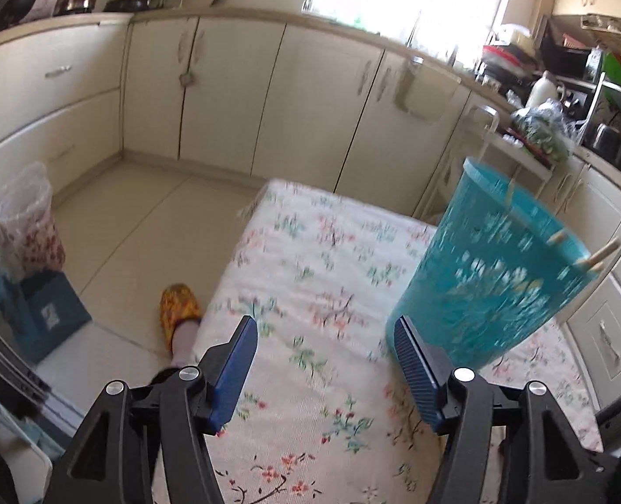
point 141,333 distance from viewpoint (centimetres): 55.6
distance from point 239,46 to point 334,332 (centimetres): 104.0
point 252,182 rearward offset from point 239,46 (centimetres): 37.5
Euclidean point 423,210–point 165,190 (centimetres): 110.9
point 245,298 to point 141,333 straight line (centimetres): 53.0
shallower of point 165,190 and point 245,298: point 245,298
